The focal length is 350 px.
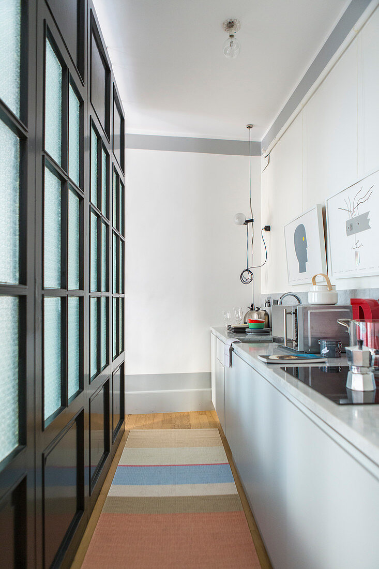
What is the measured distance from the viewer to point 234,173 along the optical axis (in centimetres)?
360

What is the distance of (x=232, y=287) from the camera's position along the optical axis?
356 centimetres

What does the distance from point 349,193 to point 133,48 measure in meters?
1.72

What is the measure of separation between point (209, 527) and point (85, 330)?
3.71 ft

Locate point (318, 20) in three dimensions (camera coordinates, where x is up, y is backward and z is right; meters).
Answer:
(1.56, -2.05, 0.76)

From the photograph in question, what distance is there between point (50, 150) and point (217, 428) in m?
2.57

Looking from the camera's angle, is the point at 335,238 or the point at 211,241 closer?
the point at 335,238

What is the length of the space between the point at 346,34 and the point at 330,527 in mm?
2308

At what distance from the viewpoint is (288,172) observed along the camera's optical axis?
2846 millimetres

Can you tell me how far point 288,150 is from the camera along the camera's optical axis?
9.30ft

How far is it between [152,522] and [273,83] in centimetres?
303

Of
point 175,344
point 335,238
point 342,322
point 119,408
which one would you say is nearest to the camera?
point 342,322

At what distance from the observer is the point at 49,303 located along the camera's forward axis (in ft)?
4.04

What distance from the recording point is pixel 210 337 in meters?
3.50

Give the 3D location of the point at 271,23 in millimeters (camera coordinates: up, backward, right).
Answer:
(1571, -2090, 491)

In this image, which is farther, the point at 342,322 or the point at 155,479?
the point at 155,479

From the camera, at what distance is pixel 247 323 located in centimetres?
323

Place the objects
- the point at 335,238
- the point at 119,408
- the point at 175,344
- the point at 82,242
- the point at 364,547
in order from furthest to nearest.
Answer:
the point at 175,344 > the point at 119,408 > the point at 335,238 > the point at 82,242 > the point at 364,547

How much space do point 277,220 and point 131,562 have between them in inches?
105

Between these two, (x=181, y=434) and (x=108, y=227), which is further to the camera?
(x=181, y=434)

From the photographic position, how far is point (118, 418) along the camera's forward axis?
8.79 feet

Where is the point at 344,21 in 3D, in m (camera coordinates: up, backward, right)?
(1.47, -1.94, 0.87)

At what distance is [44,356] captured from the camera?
117cm
